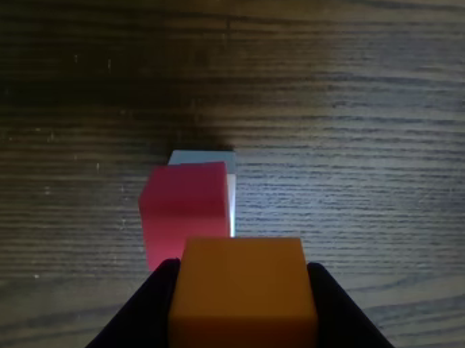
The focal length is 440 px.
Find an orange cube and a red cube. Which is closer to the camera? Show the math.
Orange cube: at (241, 314), depth ≈ 7.4 cm
Red cube: at (184, 194), depth ≈ 13.7 cm
Depths: 7.4 < 13.7
Answer: orange cube
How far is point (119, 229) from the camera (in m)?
0.189
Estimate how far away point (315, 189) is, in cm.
18.6
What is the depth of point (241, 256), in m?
0.087
